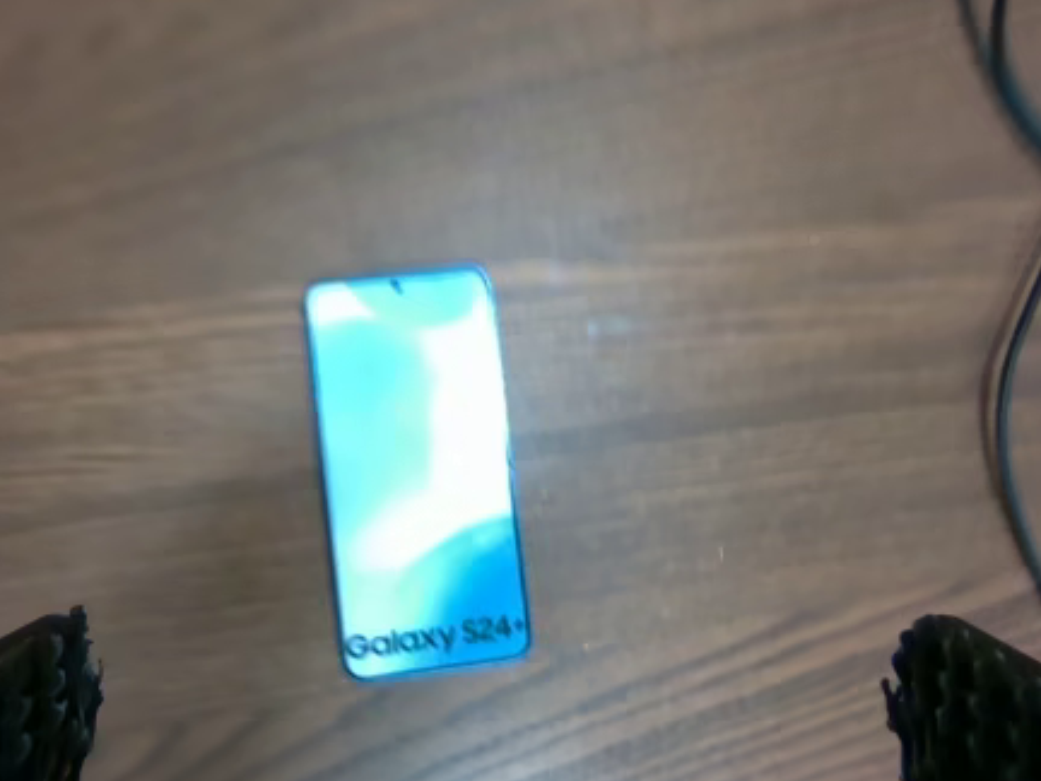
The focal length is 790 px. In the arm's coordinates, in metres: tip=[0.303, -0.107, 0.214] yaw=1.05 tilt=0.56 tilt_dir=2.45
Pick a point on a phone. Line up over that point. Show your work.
Phone: pixel (418, 466)
Spot straight below the gripper: (412, 518)
Gap right in the picture ≈ 0.002 m
Gap up in the picture ≈ 0.021 m
Picture right, in the arm's axes = (cos(yaw), sin(yaw)) = (cos(1.05), sin(1.05)) = (0.498, 0.867)
Picture up, in the arm's axes = (-sin(yaw), cos(yaw)) = (-0.867, 0.498)
Move = gap right * picture right + gap up * picture up = 0.002 * (0.498, 0.867) + 0.021 * (-0.867, 0.498) = (-0.017, 0.012) m
Target = tip + move = (0.303, -0.107) + (-0.017, 0.012) = (0.286, -0.095) m
Length of the move = sqrt((-0.017)^2 + 0.012^2) = 0.021 m
Lined up to begin with (within 0.02 m)? 0.021 >= 0.02, so no
